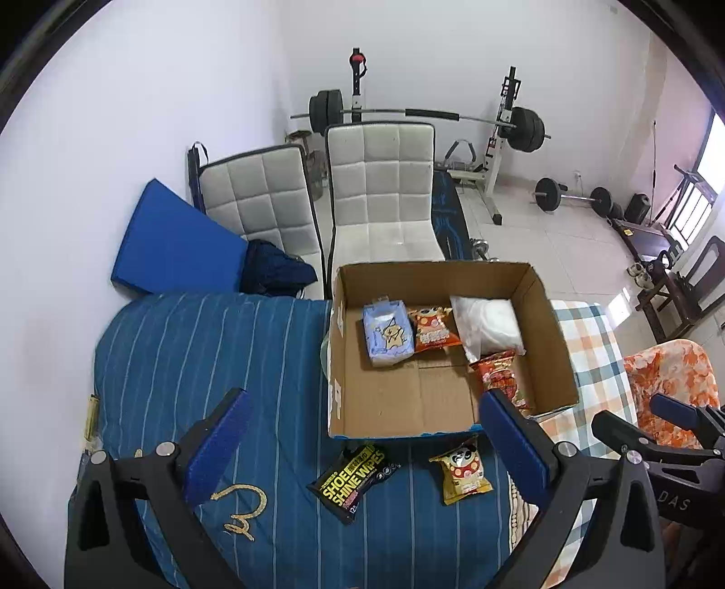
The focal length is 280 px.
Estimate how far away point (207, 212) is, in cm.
84.4
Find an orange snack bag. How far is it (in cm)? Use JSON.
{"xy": [432, 330], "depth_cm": 42.8}
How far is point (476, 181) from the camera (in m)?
2.028
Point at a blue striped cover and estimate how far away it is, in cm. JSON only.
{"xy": [204, 354], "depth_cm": 45.2}
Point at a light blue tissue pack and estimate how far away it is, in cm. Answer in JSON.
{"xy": [388, 334], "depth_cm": 43.8}
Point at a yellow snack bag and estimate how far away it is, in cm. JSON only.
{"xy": [461, 471], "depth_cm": 32.3}
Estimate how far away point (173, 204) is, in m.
0.620
